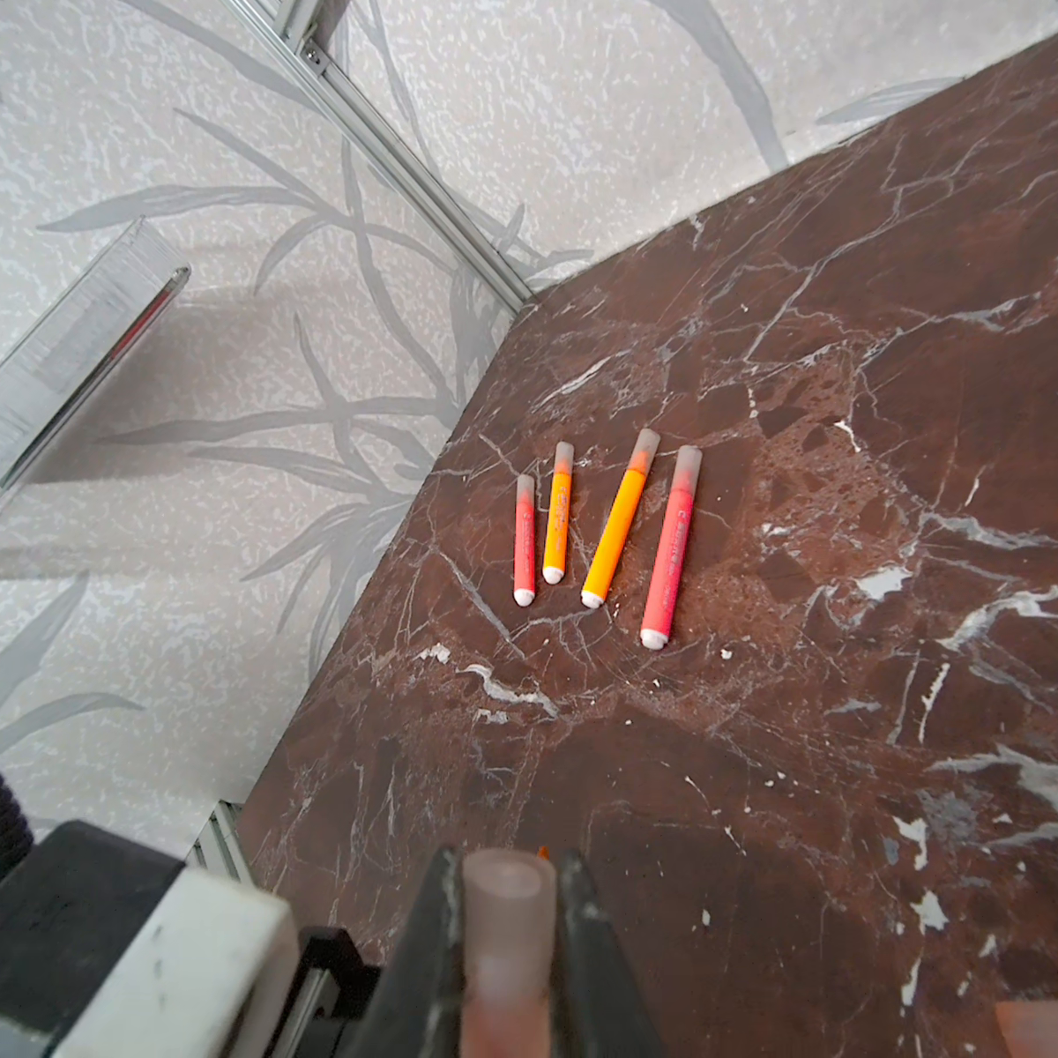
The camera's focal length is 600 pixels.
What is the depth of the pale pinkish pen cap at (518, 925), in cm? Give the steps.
True size ≈ 1.1 cm
Opposite edges: (465, 927), (555, 925)
Size in pixels = √((555 - 465)² + (927 - 925)²) = 90 px
Distance from the camera = focal length · true size / size in pixels = 600 · 1.1 / 90 = 7.3 cm
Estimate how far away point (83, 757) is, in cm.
61.4
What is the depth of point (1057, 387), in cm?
26.0
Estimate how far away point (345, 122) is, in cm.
73.2
